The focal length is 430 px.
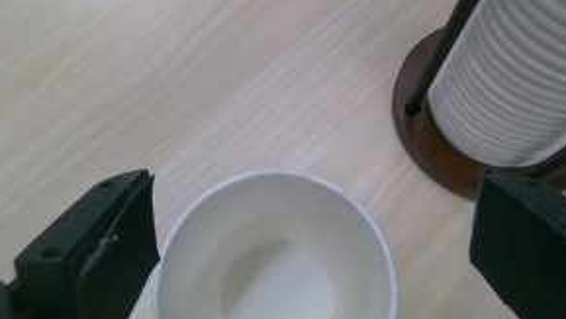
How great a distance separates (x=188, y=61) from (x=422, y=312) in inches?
7.15

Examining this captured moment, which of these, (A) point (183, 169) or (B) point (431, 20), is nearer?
(A) point (183, 169)

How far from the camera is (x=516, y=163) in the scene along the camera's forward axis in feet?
0.676

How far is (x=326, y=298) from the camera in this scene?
200 mm

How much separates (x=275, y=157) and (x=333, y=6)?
10.4 cm

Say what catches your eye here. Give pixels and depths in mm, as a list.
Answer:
- upright paper cup (277, 286): 202 mm

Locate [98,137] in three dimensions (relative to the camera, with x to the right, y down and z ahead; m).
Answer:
(-0.101, -0.012, 0.229)

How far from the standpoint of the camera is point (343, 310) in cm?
19.4

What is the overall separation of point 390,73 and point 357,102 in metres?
0.027

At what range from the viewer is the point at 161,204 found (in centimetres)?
21.6

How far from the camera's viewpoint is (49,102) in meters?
0.238

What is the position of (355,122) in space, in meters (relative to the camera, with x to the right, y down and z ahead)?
(0.039, -0.020, 0.232)

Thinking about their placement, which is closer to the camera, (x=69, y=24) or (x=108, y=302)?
(x=108, y=302)

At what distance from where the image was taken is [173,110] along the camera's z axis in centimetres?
23.5

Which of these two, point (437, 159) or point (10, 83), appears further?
point (10, 83)

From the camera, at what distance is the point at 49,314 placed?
6.5 cm

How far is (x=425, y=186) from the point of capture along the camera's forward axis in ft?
0.719
